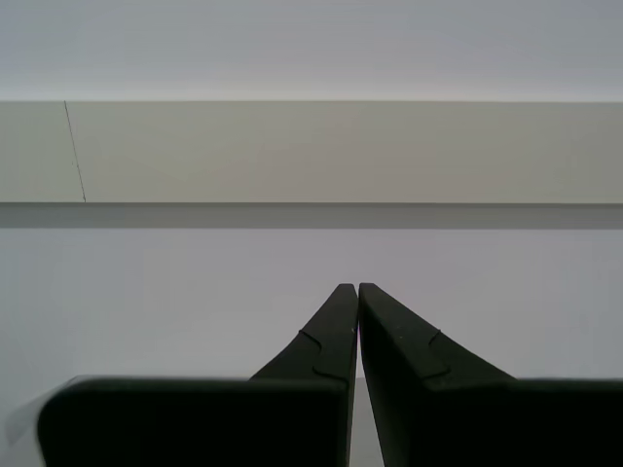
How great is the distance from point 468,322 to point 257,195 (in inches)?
13.94

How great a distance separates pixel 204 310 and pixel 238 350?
0.080 meters

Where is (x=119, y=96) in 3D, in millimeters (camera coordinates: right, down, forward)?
(-217, -154, 422)

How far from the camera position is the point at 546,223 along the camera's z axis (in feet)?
1.652

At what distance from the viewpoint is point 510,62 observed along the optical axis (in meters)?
0.413

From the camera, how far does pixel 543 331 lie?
55.5 cm

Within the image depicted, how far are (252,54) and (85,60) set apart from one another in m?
0.183

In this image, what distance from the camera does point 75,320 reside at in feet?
1.775

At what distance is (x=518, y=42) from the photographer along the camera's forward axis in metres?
0.408

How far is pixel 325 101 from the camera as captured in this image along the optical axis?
41.9 cm

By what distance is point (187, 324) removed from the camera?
1.794ft

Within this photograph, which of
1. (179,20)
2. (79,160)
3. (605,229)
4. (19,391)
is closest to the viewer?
(179,20)

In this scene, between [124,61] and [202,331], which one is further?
[202,331]

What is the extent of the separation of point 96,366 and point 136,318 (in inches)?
4.21

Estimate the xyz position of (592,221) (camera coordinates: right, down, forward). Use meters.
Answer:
(0.374, -0.018, 0.504)

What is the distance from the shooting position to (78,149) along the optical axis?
0.436 metres

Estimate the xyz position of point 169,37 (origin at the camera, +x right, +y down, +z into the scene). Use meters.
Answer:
(-0.154, -0.213, 0.405)

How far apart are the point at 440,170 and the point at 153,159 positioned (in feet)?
1.107

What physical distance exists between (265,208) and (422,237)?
21.3 centimetres

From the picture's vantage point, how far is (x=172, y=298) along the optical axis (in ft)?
1.749

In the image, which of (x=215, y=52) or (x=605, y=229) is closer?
(x=215, y=52)

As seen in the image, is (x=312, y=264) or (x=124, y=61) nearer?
(x=124, y=61)

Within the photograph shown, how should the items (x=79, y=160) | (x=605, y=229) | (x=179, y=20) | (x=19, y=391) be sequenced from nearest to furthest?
1. (x=179, y=20)
2. (x=79, y=160)
3. (x=605, y=229)
4. (x=19, y=391)
